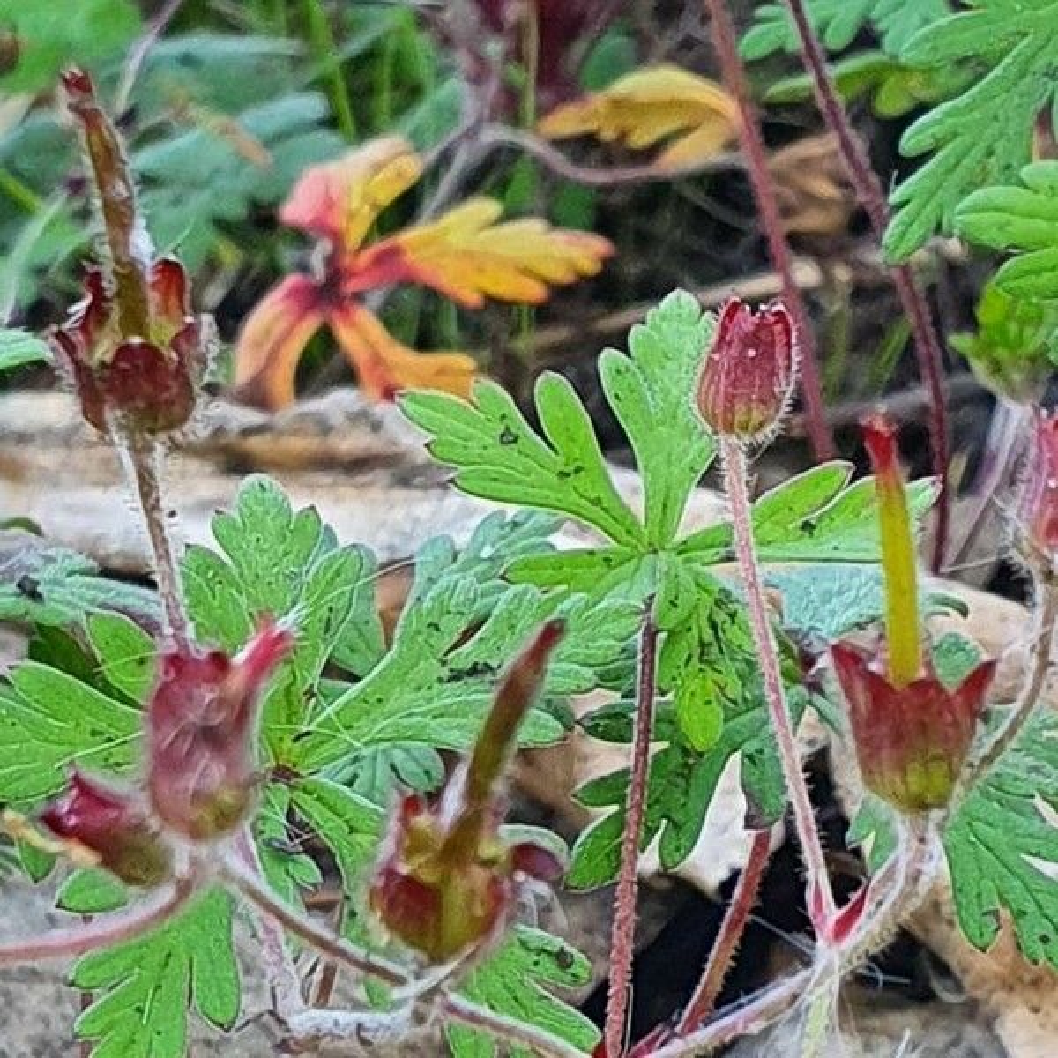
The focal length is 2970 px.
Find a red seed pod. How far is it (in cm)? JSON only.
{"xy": [129, 302], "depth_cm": 15.6}
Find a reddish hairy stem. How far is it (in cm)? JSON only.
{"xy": [776, 685], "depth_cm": 16.2}
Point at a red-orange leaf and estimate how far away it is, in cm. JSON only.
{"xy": [397, 258], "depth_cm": 26.2}
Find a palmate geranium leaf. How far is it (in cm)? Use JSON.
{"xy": [662, 466], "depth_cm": 18.3}
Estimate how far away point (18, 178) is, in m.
0.294
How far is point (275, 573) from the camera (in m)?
0.180
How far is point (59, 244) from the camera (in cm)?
26.9
